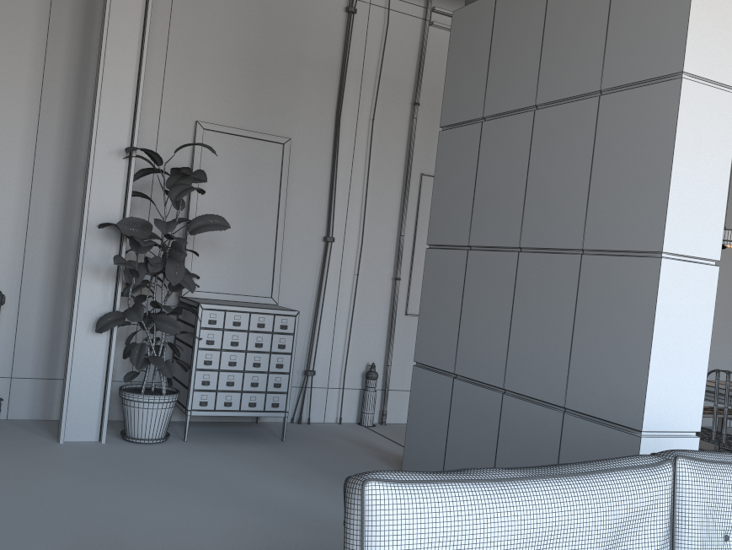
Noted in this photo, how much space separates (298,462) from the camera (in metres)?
5.24

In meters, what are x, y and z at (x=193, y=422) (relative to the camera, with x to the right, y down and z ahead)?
(-1.42, 1.21, 6.12)

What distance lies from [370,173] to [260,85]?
1.25 metres

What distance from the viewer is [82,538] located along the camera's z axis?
11.4 feet

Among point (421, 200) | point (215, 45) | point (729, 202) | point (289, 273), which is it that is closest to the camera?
point (215, 45)

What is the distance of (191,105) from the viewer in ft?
19.7

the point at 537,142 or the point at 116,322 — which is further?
the point at 116,322

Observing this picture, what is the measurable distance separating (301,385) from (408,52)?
3.18m

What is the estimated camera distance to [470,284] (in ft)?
15.4

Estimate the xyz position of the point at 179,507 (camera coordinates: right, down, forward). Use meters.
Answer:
(-1.01, 1.26, 4.04)

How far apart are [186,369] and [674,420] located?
11.3ft

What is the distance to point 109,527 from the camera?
3633mm

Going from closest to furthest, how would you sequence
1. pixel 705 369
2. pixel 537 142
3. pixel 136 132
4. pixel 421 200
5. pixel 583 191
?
pixel 705 369, pixel 583 191, pixel 537 142, pixel 136 132, pixel 421 200

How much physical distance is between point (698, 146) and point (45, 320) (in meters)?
4.58

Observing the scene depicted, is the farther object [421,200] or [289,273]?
[421,200]

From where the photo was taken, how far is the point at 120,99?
5.14 m

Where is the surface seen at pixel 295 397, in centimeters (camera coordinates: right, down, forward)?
(-62, 108, 655)

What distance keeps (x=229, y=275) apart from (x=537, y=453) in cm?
306

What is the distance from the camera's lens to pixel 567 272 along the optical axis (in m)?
3.95

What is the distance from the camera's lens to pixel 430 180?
23.1 feet

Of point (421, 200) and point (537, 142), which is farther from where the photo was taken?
point (421, 200)

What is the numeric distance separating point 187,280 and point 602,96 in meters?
3.04

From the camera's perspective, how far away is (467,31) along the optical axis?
5.03 m
